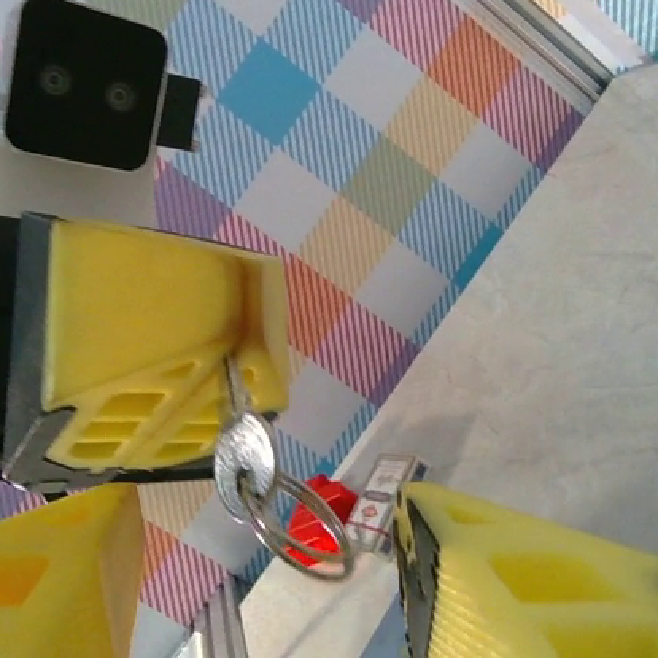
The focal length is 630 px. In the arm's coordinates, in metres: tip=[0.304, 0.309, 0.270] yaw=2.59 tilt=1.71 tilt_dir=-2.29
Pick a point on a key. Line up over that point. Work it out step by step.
Key: pixel (243, 447)
Going straight down, the gripper lands at: (266, 514)
Offset right in the picture ~ 0.004 m
Offset up in the picture ~ 0.006 m
Picture right, in the arm's axes = (cos(yaw), sin(yaw)) = (cos(2.59), sin(2.59)) = (-0.852, 0.524)
Picture up, in the arm's axes = (-sin(yaw), cos(yaw)) = (-0.524, -0.852)
Move = offset right * picture right + offset up * picture up = 0.004 * (-0.852, 0.524) + 0.006 * (-0.524, -0.852) = (-0.007, -0.003) m
Target = tip + move = (0.304, 0.309) + (-0.007, -0.003) = (0.297, 0.306) m
Length of the move = sqrt((-0.007)**2 + (-0.003)**2) = 0.008 m
Lined up before moving (within 0.02 m)? 0.008 < 0.02, so yes
